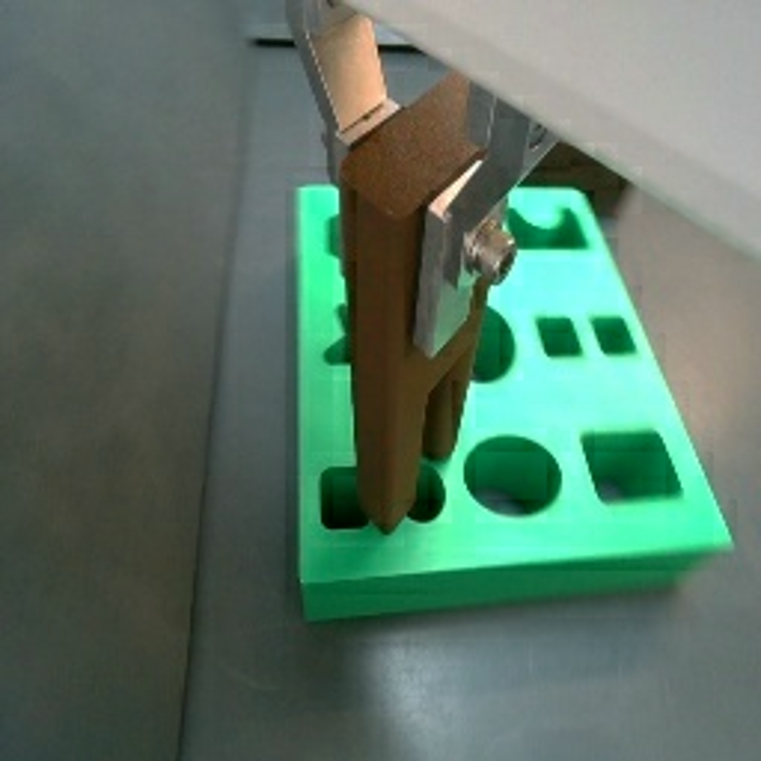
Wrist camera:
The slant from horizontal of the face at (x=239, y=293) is 0 deg.
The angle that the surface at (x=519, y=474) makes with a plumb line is 5 deg.
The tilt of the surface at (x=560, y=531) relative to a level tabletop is 1 deg.
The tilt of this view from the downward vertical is 37 deg.
